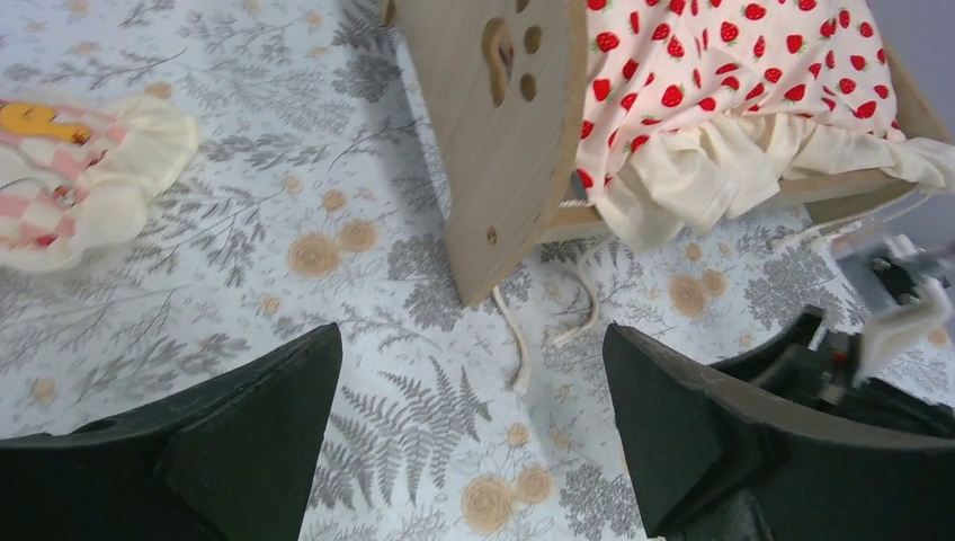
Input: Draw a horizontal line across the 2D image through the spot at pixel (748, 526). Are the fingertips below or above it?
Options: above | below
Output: above
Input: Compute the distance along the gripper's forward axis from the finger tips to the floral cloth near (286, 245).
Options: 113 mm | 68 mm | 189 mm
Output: 189 mm
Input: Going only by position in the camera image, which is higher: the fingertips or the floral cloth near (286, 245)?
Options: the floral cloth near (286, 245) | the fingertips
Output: the floral cloth near (286, 245)
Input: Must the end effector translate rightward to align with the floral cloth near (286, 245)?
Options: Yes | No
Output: No
